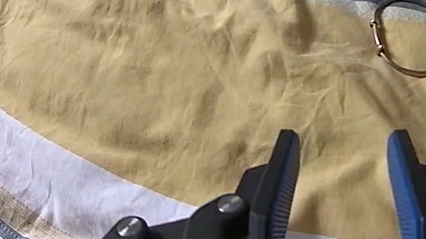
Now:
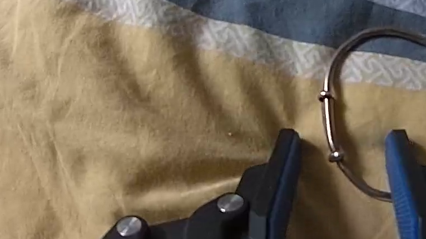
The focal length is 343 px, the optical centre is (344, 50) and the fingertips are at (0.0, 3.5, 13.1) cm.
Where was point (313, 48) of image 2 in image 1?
[366, 3]
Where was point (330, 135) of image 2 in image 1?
[377, 39]
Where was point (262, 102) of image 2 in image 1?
[339, 23]
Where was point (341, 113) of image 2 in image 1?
[381, 31]
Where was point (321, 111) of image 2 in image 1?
[371, 29]
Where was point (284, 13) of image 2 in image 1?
out of view
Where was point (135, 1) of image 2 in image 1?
out of view
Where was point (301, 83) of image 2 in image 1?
[360, 18]
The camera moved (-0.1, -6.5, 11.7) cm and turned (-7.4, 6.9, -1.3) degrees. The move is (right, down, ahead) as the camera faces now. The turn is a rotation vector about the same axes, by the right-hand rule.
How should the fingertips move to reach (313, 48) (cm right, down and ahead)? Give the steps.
Match in image 1: (366, 3)
Lens distortion: small
Without the rotation = (366, 3) rotated by (7.4, -6.9, 1.3) degrees = (326, -43)
Disparity in y = -43 - 48 = -91 px
Pixels from centre = -43 - 50 = -93 px
Depth = (focal length * move down - pixels from centre * move ahead) / disparity = (343 * (-6.5) - (-93) * 11.7) / (-91) = (-2229.5 - (-1088.1)) / (-91) = -1141.4 / (-91) = 12.5 cm
Right of the camera = (x - centre x) * depth / focal length = (313 - 344) * 12.5 / 343 = -1.1 cm
Down from the camera = (y - centre y) * depth / focal length = (48 - 50) * 12.5 / 343 = -0.1 cm
From the fingertips = (right, down, depth) - fingertips = (-1.1, -0.1, 12.5) - (0.0, 3.5, 13.1) = (-1.1, -3.6, -0.6) cm
Between the fingers? no
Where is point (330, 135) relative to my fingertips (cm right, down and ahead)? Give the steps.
Match in image 1: (377, 39)
Lens distortion: small
Without the rotation = (377, 39) rotated by (7.4, -6.9, 1.3) degrees = (336, -5)
Disparity in y = -5 - 135 = -140 px
Pixels from centre = -5 - 50 = -55 px
Depth = (focal length * move down - pixels from centre * move ahead) / disparity = (343 * (-6.5) - (-55) * 11.7) / (-140) = (-2229.5 - (-643.5)) / (-140) = -1586 / (-140) = 11.3 cm
Right of the camera = (x - centre x) * depth / focal length = (330 - 344) * 11.3 / 343 = -0.5 cm
Down from the camera = (y - centre y) * depth / focal length = (135 - 50) * 11.3 / 343 = 2.8 cm
From the fingertips = (right, down, depth) - fingertips = (-0.5, 2.8, 11.3) - (0.0, 3.5, 13.1) = (-0.5, -0.7, -1.8) cm
Between the fingers? yes
